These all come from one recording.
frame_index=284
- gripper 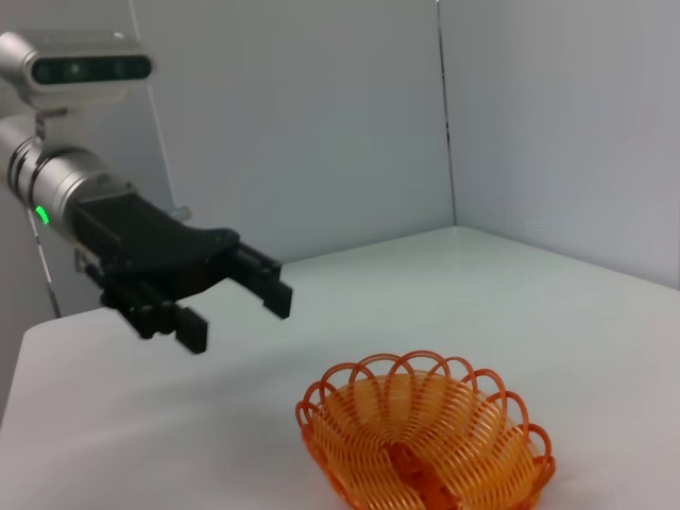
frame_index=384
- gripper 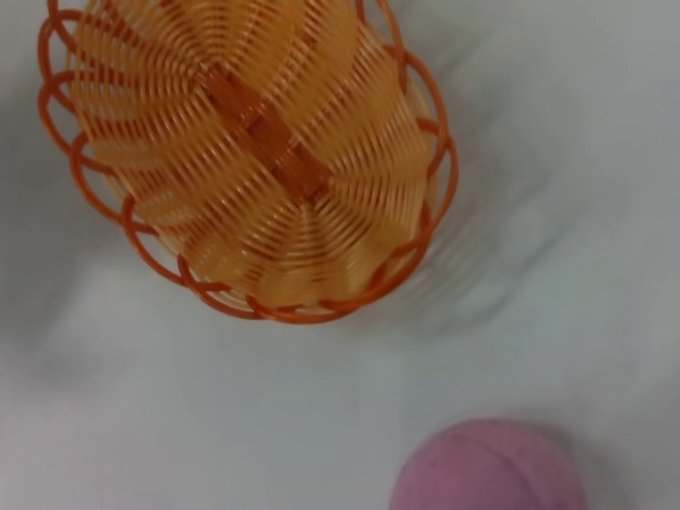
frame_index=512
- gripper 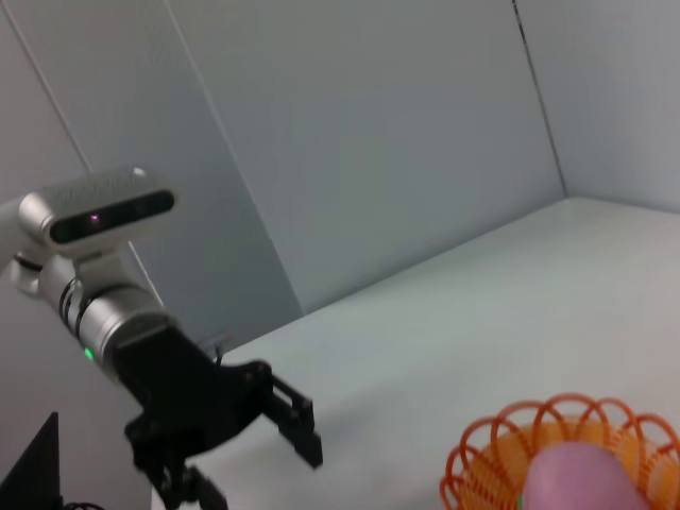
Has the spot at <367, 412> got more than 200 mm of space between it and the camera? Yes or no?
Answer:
yes
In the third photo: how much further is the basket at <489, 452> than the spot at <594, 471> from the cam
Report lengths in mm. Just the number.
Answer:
90
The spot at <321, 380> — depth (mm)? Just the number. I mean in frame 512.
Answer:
615
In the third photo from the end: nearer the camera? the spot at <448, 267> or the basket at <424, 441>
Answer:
basket at <424, 441>
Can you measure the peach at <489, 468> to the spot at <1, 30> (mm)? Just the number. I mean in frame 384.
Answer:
281
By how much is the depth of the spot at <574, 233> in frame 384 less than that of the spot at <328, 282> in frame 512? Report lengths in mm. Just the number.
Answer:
578
